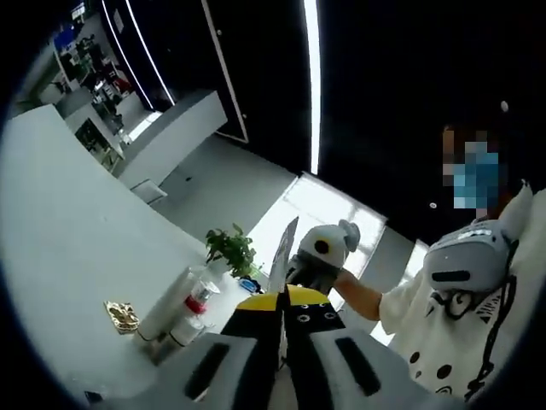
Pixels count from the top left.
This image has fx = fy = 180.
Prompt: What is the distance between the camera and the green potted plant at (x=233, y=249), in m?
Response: Around 1.07 metres.

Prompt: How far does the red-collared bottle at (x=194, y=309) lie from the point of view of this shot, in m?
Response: About 0.21 metres.

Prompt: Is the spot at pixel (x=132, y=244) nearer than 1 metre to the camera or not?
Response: yes

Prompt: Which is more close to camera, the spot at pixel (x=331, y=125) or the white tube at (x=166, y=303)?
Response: Looks like the white tube at (x=166, y=303).

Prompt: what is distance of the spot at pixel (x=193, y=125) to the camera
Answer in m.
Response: It's roughly 2.60 metres from the lens.

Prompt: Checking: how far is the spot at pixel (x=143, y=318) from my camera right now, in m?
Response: Somewhere near 0.22 metres.

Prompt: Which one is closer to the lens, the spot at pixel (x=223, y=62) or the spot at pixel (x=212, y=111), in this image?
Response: Looks like the spot at pixel (x=223, y=62).

